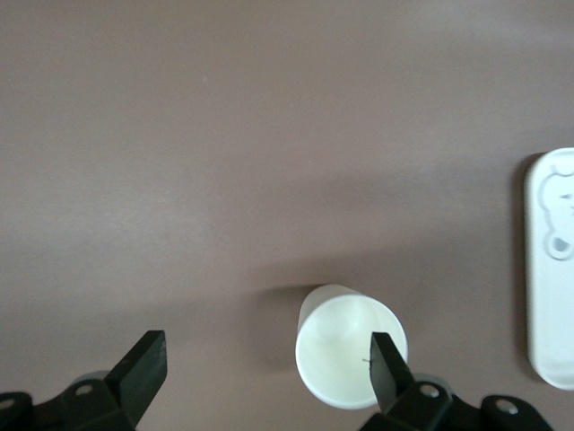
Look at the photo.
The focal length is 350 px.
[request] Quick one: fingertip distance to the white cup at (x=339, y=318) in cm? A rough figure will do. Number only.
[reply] 16
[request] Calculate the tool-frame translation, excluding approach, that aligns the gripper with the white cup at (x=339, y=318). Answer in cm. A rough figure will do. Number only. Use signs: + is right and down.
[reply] 6, 4
